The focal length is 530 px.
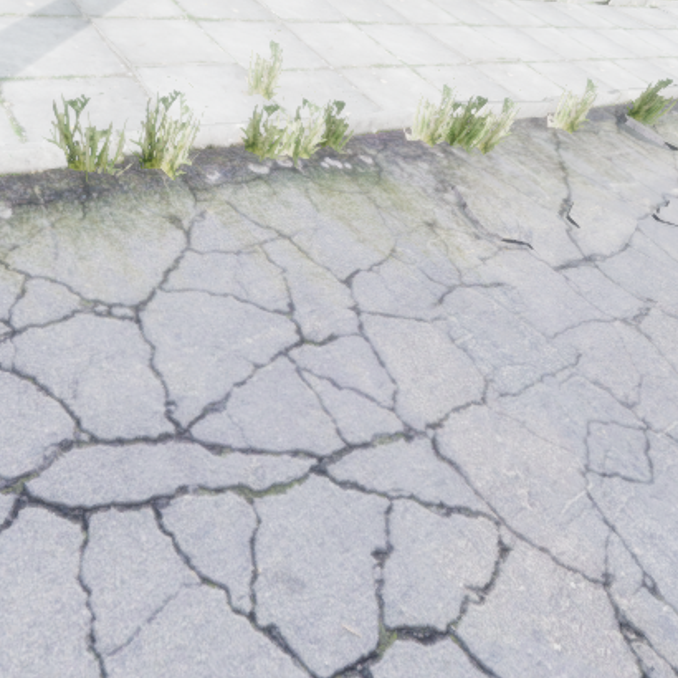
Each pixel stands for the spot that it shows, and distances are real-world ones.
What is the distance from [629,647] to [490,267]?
2.21 meters

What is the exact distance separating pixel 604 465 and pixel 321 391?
1.47 meters

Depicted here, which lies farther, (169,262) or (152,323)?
(169,262)

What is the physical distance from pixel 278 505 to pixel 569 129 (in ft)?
16.9

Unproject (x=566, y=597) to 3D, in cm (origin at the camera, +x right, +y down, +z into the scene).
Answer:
(89, 104, 228)

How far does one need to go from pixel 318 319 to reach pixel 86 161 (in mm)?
1575

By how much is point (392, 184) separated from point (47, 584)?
11.0 ft

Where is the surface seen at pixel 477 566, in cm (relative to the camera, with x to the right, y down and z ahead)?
(54, 91, 223)

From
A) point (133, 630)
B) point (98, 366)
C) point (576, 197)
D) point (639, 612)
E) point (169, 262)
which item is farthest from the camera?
point (576, 197)

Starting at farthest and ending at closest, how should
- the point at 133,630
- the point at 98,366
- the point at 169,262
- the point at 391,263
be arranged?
the point at 391,263
the point at 169,262
the point at 98,366
the point at 133,630

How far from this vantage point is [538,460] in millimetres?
2707

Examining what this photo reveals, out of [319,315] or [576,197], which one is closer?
[319,315]

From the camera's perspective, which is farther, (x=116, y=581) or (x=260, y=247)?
(x=260, y=247)

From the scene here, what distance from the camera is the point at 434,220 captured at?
384cm

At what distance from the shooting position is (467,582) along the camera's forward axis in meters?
2.16

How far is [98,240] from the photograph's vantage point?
2.67 metres

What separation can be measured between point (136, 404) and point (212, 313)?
655mm

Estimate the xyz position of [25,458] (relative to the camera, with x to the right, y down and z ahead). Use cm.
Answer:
(-118, 45, 185)

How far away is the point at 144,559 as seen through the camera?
5.85 ft

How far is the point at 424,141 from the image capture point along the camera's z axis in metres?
4.60

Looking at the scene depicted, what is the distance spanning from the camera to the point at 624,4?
10963mm

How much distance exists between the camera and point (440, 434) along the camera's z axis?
261 cm

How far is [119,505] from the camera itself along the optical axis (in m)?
1.87
